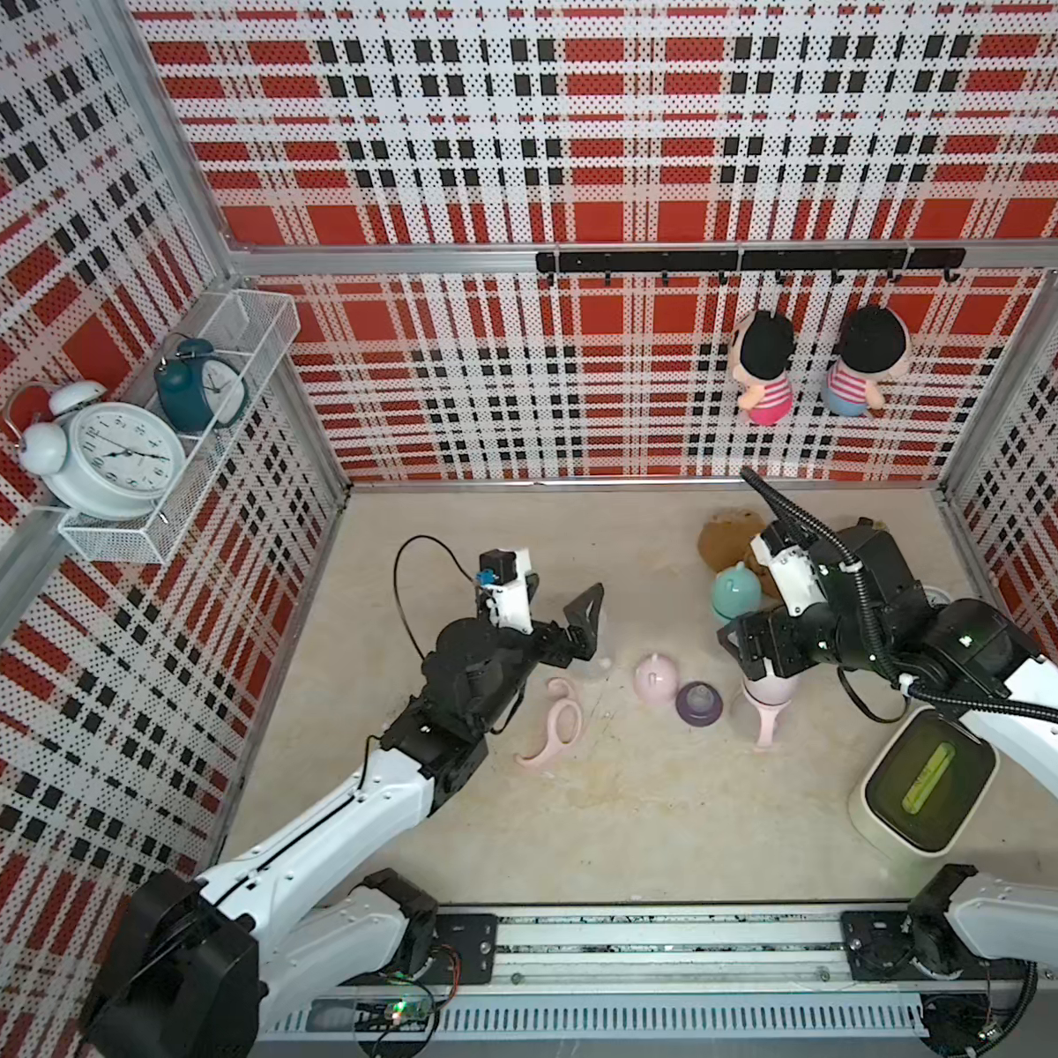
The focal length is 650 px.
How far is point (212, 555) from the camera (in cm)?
90.6
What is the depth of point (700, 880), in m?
0.804
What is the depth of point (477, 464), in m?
1.261
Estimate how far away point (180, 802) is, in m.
0.831
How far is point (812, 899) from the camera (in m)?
0.792
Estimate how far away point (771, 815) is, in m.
0.849
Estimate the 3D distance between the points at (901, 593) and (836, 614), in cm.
5.7
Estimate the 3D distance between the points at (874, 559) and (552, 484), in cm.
88.2
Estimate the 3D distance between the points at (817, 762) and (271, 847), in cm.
69.6
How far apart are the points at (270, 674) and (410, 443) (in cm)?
46.9
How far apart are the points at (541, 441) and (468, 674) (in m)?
0.722
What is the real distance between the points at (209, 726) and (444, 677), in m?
0.537
